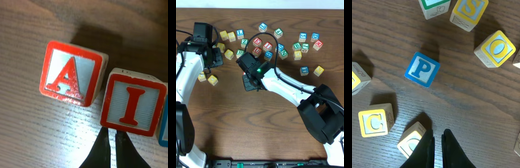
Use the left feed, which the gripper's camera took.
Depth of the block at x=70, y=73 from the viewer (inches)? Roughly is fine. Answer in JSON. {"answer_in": 3}
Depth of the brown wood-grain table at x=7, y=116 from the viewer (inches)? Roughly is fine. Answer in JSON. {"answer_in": 5}
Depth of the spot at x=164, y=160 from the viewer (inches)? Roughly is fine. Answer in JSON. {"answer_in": 4}
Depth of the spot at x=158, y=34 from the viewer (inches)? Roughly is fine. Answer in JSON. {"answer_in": 4}
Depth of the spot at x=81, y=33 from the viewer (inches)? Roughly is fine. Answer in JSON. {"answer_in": 4}
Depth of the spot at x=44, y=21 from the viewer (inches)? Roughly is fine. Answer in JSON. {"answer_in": 4}
